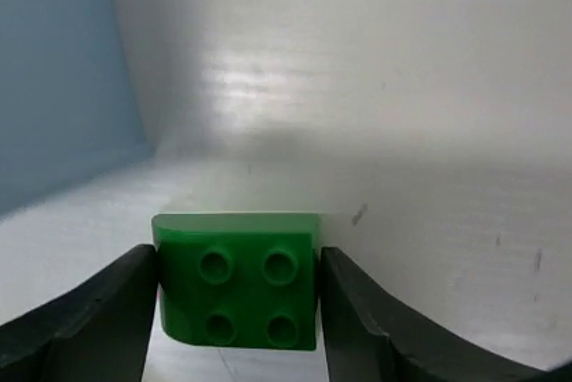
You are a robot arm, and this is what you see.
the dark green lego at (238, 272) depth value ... 13 cm
